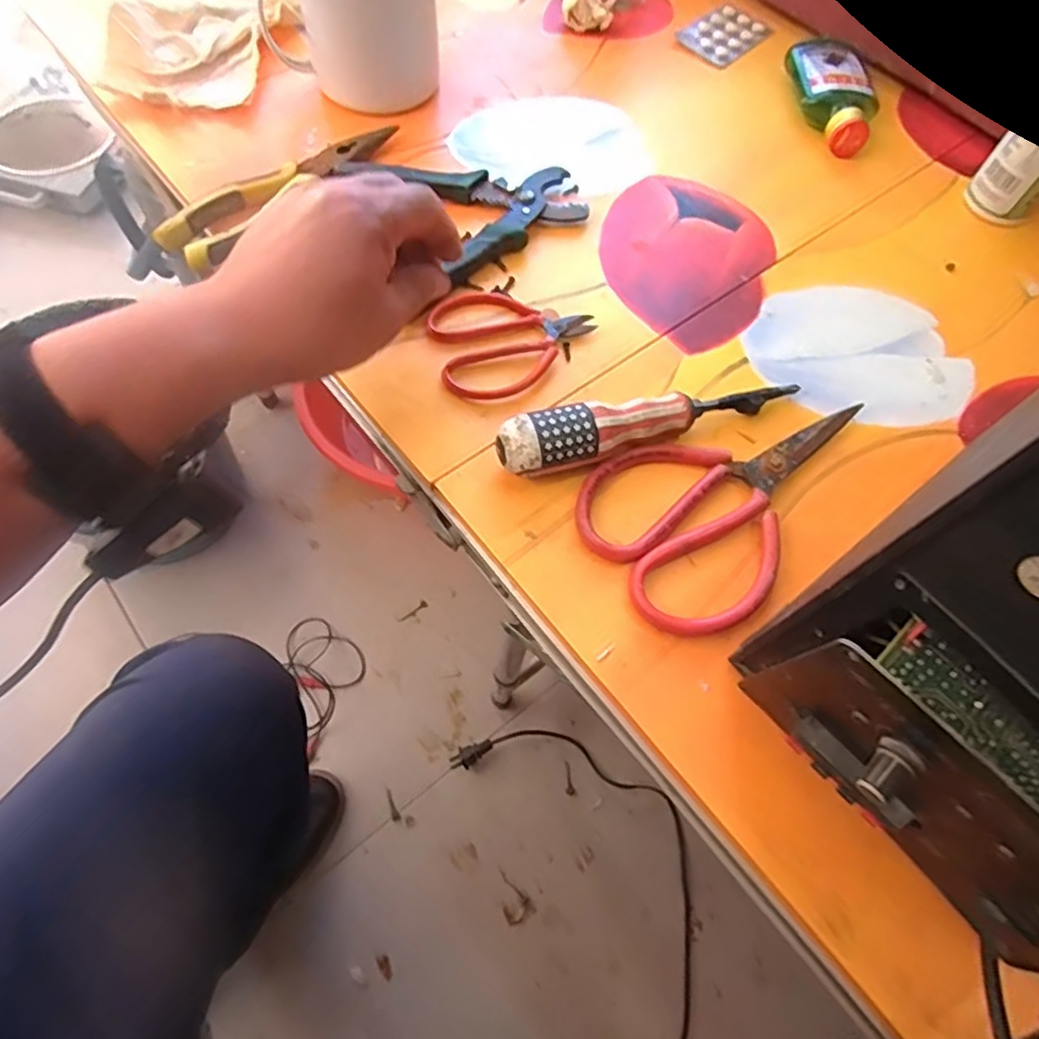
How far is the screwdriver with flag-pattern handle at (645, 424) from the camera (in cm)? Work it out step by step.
Endpoints: (495, 452), (799, 388)
Actual size: about 17.6 cm
Size in pixels = sqrt((799 - 495)^2 + (452 - 388)^2) = 311 px
Focal length: about 650 px
Distance from the camera = focal length * actual size / size in pixels = 650 * 17.6 / 311 = 36.8 cm
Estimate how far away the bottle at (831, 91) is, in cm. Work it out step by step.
Endpoints: (810, 39), (854, 156)
Actual size: about 10.1 cm
Size in pixels = sqrt((854 - 810)^2 + (156 - 39)^2) = 125 px
Distance from the camera = focal length * actual size / size in pixels = 650 * 10.1 / 125 = 52.5 cm
